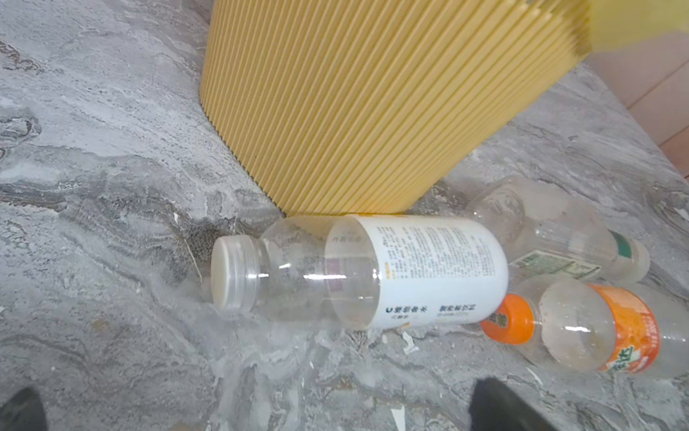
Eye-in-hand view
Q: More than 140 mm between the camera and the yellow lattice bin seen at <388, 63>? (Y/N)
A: Y
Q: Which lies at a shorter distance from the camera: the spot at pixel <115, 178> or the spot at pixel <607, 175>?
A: the spot at pixel <115, 178>
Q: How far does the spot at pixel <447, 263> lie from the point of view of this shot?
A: around 277 mm
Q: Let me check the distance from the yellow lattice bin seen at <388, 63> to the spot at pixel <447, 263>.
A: around 121 mm
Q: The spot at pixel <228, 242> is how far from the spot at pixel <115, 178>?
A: around 104 mm
